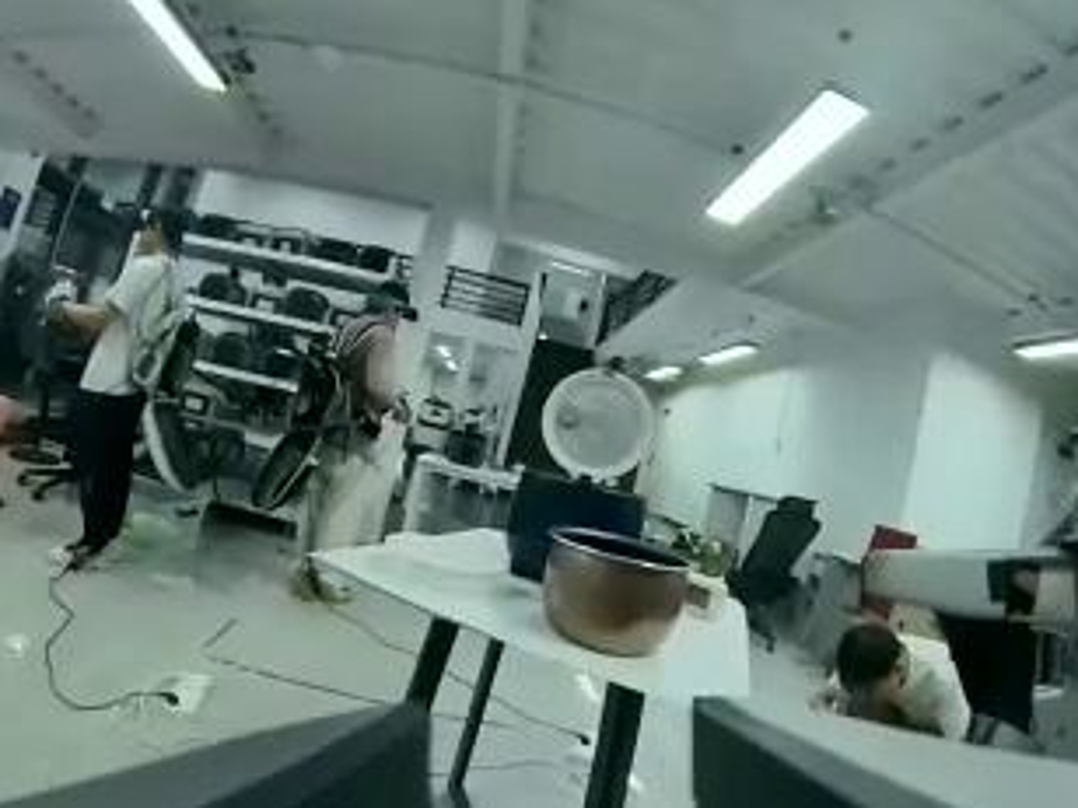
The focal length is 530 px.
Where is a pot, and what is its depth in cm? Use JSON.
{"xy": [614, 589], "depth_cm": 67.7}
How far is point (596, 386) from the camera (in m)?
1.27
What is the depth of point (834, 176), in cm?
261.1
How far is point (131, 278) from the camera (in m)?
1.89
